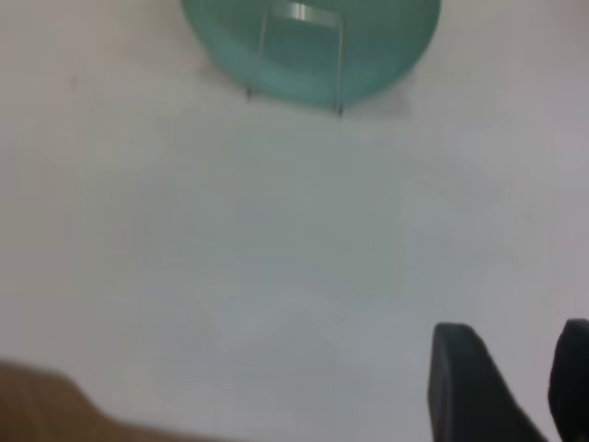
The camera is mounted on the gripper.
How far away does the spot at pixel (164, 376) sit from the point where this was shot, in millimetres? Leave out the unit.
411

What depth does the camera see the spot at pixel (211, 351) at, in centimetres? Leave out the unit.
42.2

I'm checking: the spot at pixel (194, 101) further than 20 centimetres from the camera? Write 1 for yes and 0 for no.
1

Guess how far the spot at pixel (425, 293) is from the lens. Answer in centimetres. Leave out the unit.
45.6

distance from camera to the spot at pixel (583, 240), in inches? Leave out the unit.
19.2

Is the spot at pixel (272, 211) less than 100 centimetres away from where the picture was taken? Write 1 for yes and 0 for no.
1

